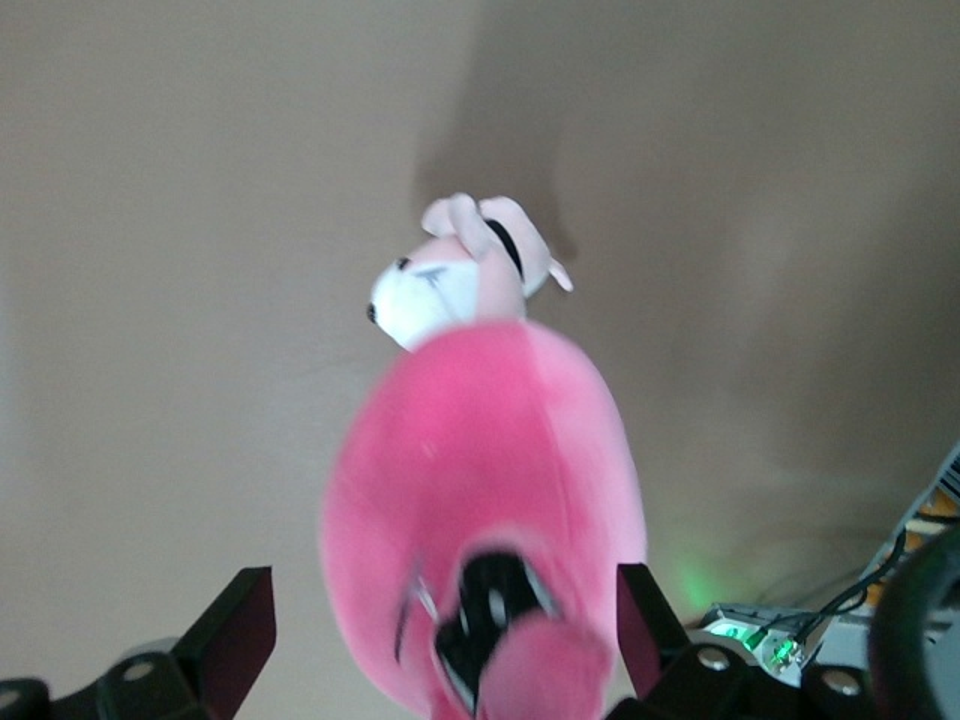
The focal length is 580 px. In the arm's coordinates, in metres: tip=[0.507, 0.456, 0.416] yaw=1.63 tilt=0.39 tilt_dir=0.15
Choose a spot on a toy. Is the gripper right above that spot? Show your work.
Toy: pixel (485, 261)
Where the gripper would land: (445, 471)
Error right in the picture ≈ 0.026 m
Error up in the picture ≈ -0.003 m
Picture right, in the arm's axes = (cos(yaw), sin(yaw)) = (cos(1.63), sin(1.63)) = (-0.059, 0.998)
Picture up, in the arm's axes = (-sin(yaw), cos(yaw)) = (-0.998, -0.059)
Move = error right * picture right + error up * picture up = 0.026 * (-0.059, 0.998) + (-0.003) * (-0.998, -0.059) = (0.001, 0.026) m
Goal = tip + move = (0.507, 0.456) + (0.001, 0.026) = (0.508, 0.482) m
Distance to move = sqrt(0.001^2 + 0.026^2) = 0.026 m
Lined up (within 0.02 m)? 0.026 >= 0.02, so no
